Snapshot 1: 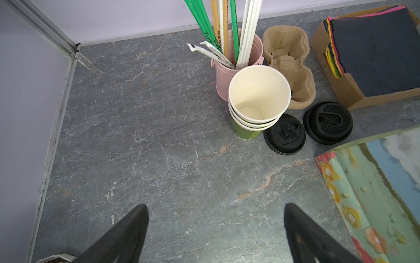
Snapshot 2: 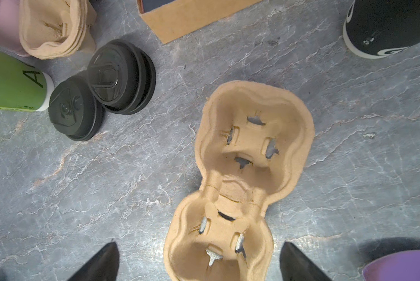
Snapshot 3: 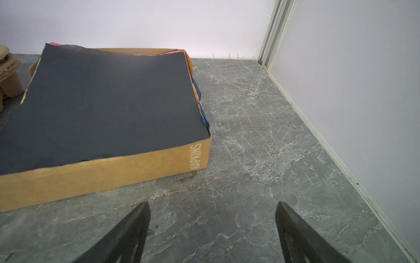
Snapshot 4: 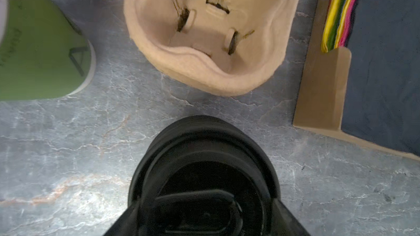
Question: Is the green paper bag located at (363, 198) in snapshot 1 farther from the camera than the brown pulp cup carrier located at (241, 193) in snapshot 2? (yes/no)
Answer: yes

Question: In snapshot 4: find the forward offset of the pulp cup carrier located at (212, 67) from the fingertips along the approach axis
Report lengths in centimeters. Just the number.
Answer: 4.8

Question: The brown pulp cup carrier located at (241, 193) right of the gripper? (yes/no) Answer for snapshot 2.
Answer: yes

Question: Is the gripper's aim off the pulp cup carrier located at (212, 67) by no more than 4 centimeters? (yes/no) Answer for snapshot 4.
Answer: no

